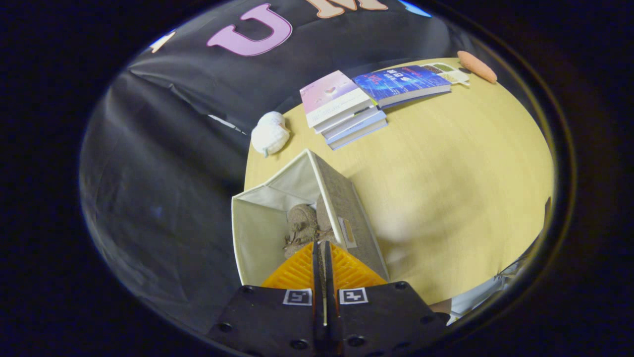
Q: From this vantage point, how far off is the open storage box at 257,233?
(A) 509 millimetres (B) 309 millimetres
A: B
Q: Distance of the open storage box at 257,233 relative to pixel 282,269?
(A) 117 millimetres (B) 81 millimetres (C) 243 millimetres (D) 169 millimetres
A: C
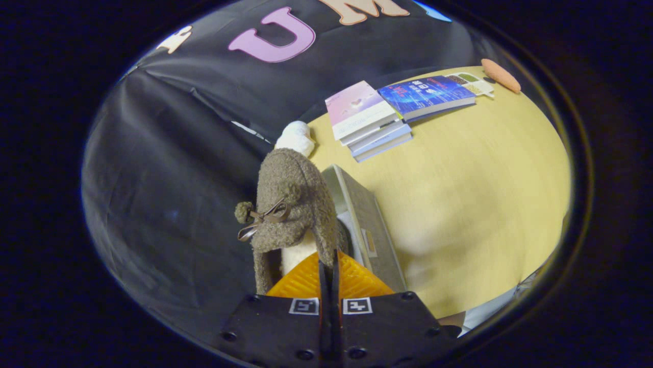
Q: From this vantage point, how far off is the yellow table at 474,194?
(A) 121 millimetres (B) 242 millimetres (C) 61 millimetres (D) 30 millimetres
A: B
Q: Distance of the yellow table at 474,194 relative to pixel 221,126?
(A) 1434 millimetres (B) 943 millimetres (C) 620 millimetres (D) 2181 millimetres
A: B
